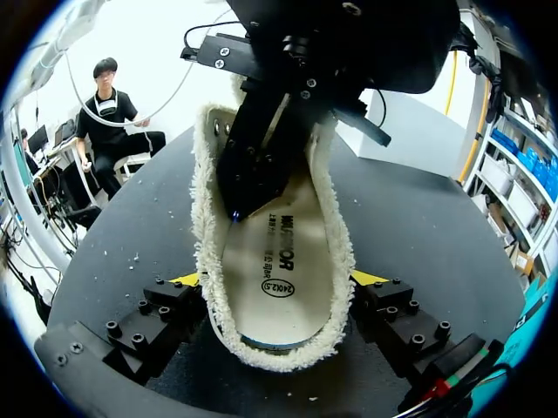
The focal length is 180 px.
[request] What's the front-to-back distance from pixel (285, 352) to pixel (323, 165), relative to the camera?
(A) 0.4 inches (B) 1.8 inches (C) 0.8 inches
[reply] B
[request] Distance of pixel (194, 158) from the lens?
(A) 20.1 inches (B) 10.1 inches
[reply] B
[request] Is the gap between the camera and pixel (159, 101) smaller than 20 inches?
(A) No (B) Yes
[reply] A
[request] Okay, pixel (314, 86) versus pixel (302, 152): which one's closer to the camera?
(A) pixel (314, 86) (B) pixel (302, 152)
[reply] A
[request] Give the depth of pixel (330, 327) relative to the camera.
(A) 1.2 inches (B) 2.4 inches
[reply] B
